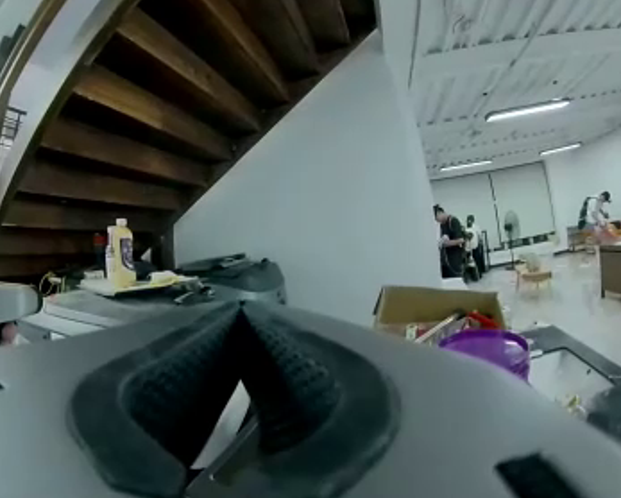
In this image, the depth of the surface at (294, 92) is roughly 1.576 m.
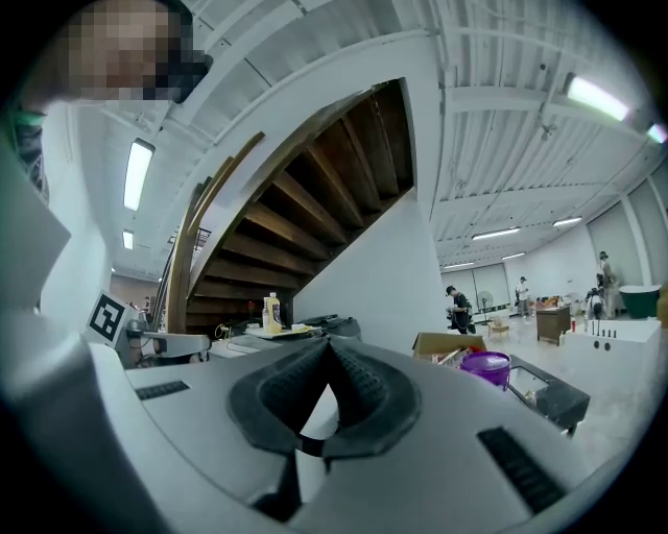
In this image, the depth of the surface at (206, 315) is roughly 1.377 m.
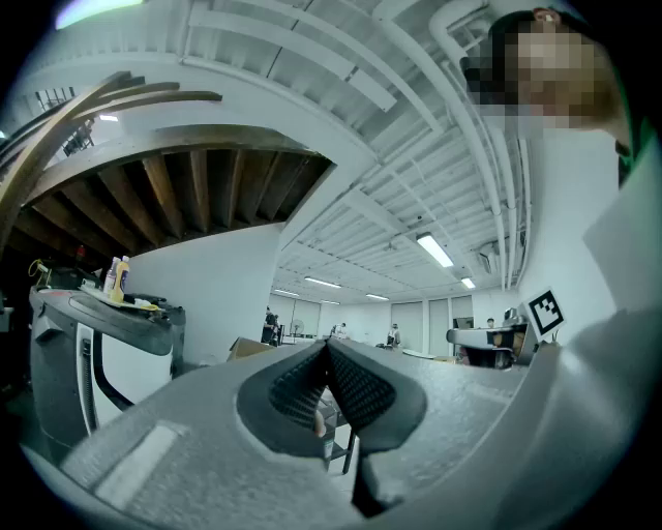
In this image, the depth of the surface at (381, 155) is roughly 1.016 m.
